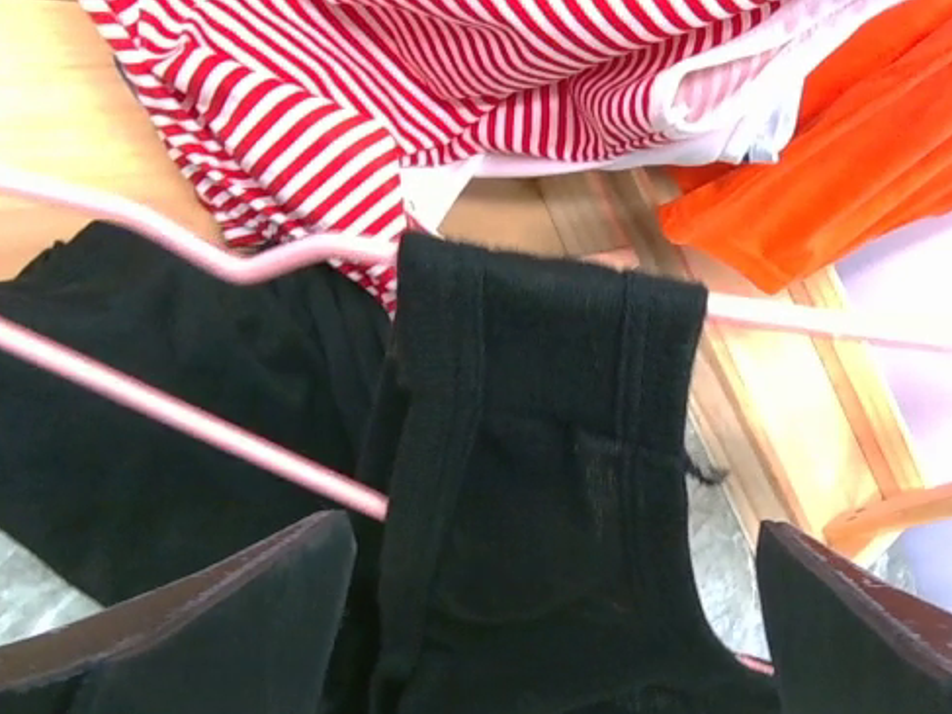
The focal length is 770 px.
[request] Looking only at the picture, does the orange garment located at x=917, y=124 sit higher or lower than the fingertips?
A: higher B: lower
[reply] A: higher
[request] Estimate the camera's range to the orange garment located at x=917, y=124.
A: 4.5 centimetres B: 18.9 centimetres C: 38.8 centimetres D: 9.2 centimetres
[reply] C: 38.8 centimetres
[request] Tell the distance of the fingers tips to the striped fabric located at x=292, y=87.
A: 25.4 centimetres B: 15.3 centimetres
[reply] A: 25.4 centimetres
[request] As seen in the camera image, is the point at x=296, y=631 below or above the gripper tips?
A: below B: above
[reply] A: below
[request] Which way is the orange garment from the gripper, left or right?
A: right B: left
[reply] A: right
